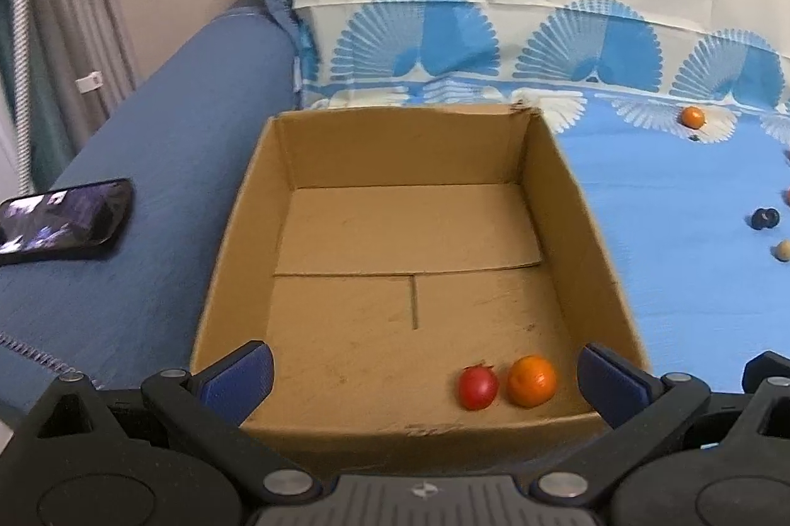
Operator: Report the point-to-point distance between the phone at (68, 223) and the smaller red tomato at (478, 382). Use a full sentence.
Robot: Measured in 3D, the distance from the phone at (68, 223) to the smaller red tomato at (478, 382) is 0.342 m.
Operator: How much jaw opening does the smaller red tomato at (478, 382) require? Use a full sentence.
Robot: In reality, the smaller red tomato at (478, 382) is 0.032 m wide.
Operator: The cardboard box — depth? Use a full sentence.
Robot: From the lens, the cardboard box is about 0.474 m away.
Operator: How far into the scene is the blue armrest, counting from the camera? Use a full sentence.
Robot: Looking through the camera, the blue armrest is about 0.273 m away.
